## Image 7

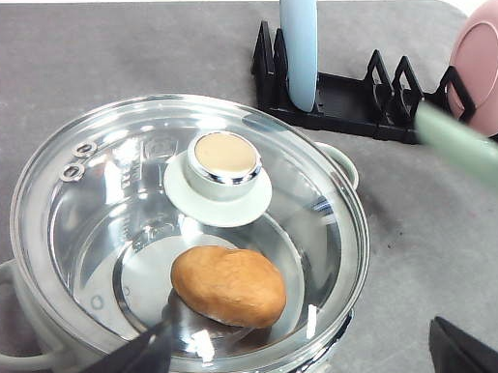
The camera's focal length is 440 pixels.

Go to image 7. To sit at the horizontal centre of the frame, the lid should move right.
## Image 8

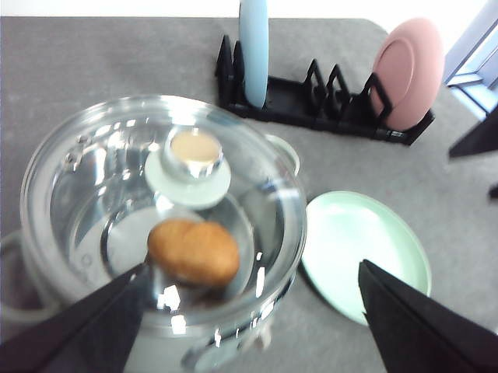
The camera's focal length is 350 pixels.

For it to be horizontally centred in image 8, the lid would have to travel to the right.
